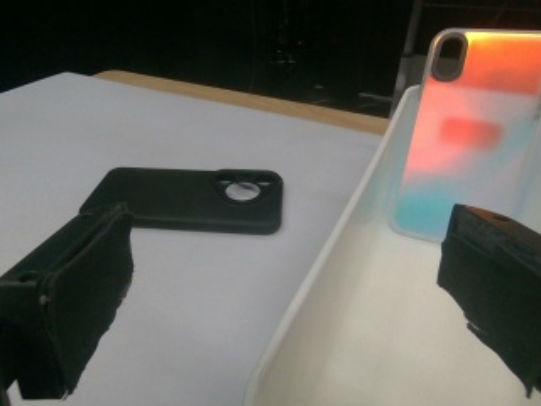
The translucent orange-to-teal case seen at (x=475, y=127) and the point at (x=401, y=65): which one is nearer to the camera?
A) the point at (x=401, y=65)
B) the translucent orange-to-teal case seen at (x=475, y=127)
B
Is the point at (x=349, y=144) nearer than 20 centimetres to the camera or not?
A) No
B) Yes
A
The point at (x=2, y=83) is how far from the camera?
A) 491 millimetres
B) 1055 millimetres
B
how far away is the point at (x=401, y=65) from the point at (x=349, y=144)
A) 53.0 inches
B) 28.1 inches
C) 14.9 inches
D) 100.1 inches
A
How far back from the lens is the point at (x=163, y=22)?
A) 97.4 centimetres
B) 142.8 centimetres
B
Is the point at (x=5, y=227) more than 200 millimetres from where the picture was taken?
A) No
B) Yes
B
